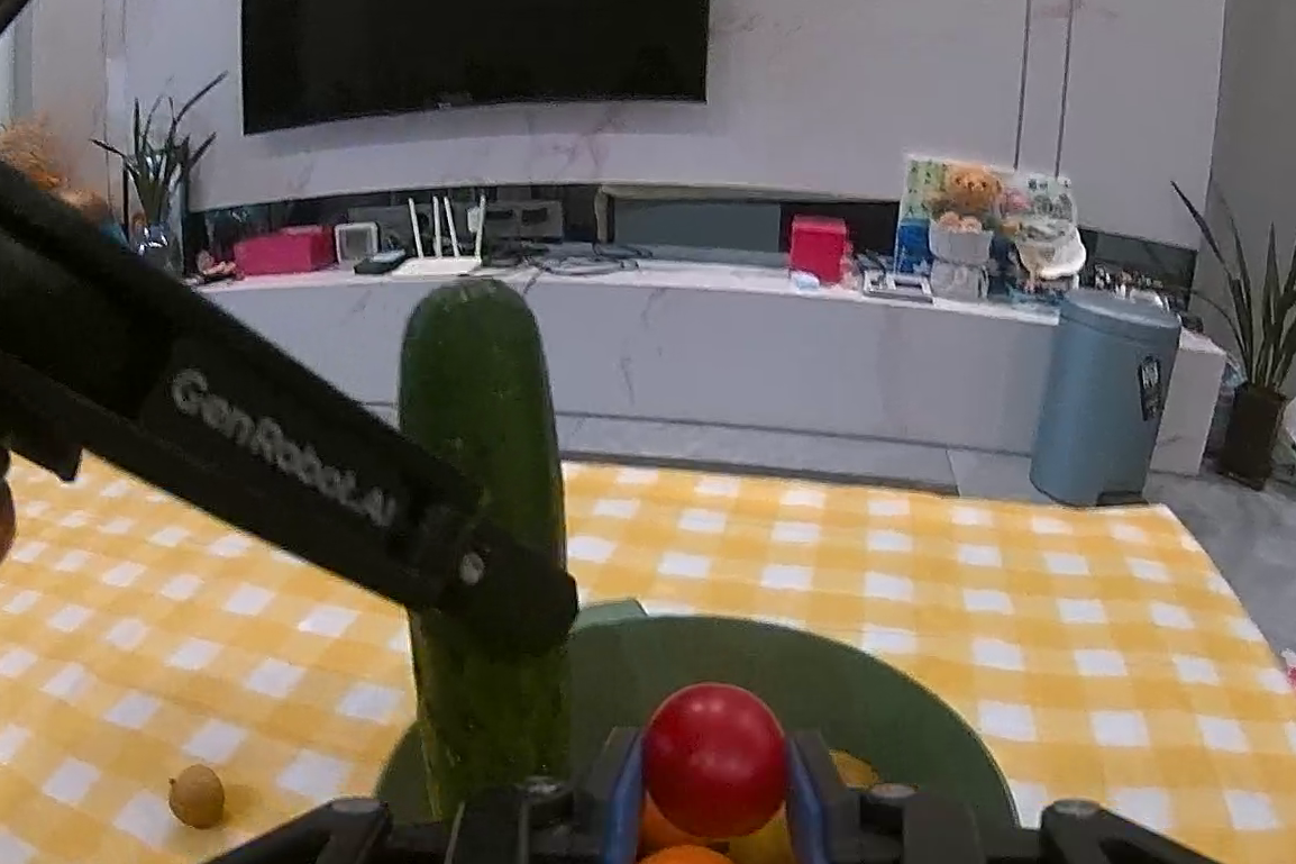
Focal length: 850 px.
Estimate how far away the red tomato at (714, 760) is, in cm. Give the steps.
True size ≈ 2.7 cm
Endpoints: (714, 683), (714, 839)
Size in the image = 839 − 683 = 156 px
Depth = focal length × true size ÷ size in the image = 850 × 2.7 ÷ 156 = 14.7 cm
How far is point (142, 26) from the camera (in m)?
1.63
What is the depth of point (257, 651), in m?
0.42
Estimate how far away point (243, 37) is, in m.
1.59
